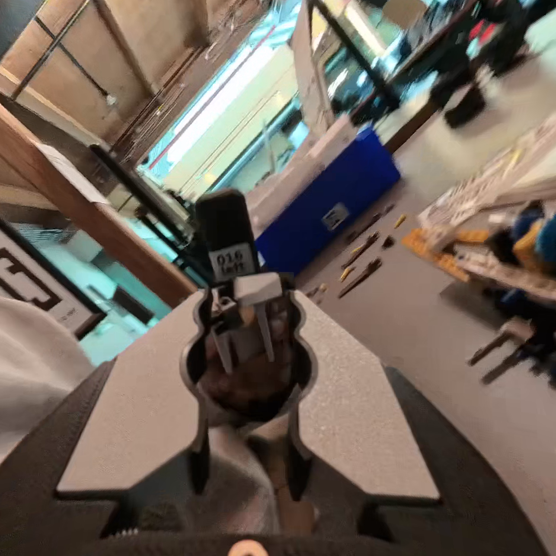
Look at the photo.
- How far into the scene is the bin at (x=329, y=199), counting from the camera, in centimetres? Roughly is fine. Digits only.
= 65
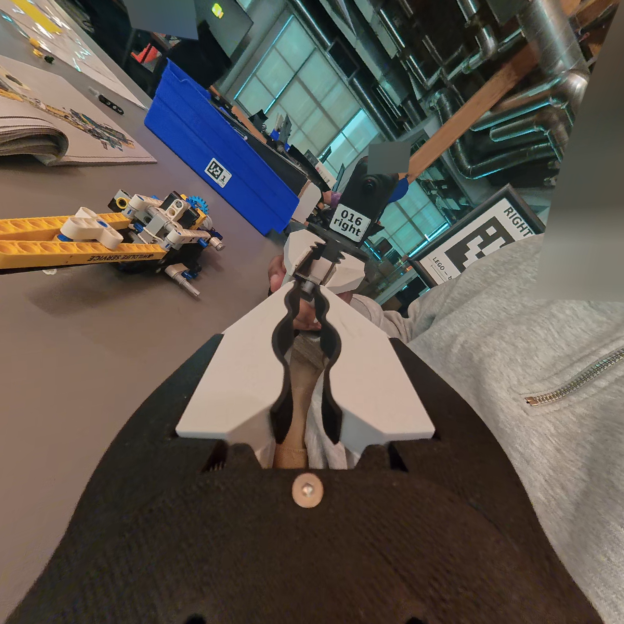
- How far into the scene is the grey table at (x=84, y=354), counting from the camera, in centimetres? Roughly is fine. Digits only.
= 13
